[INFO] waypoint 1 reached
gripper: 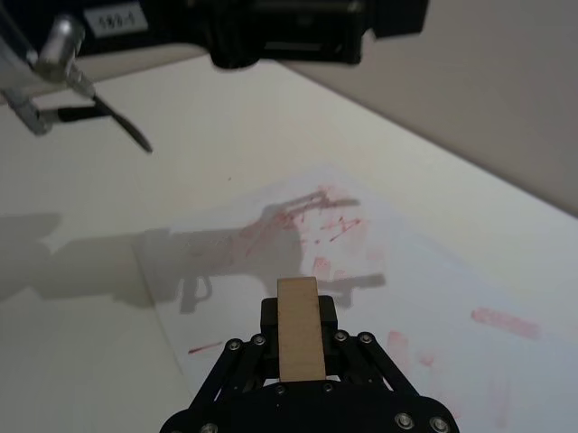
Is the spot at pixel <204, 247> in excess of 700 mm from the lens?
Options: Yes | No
No
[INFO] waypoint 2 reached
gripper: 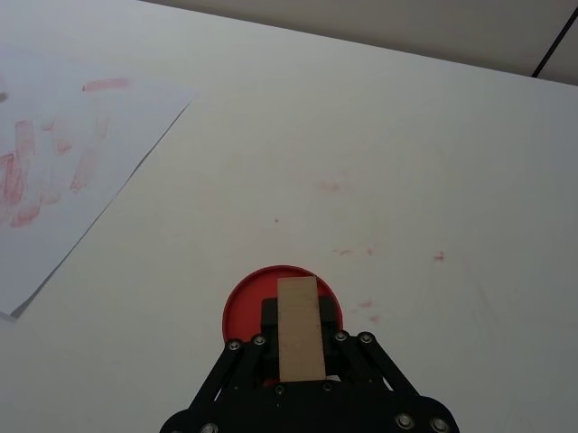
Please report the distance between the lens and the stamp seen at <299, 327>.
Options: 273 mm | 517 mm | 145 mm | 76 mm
145 mm
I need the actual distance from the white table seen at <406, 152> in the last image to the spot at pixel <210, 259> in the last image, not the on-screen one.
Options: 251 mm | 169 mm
169 mm
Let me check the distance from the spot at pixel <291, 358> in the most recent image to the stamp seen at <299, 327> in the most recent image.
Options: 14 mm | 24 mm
14 mm
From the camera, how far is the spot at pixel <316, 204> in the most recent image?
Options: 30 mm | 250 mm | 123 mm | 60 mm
250 mm
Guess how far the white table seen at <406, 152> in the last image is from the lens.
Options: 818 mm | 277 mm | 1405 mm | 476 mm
277 mm
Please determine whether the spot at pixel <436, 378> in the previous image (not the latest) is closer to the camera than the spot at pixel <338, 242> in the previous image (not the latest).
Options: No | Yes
Yes
